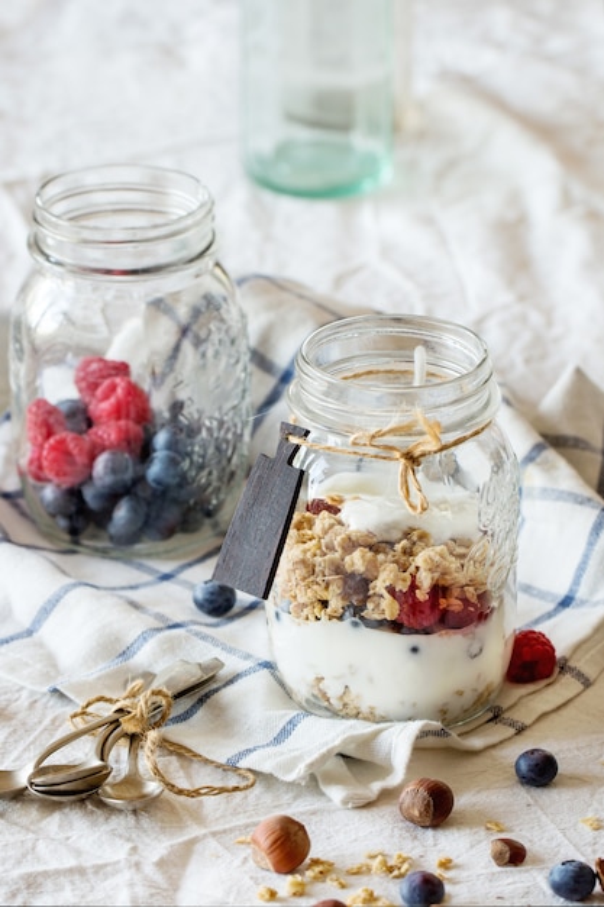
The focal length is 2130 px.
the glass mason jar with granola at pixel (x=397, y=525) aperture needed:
7.2 cm
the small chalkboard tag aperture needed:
1.8 cm
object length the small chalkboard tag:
5.6 cm
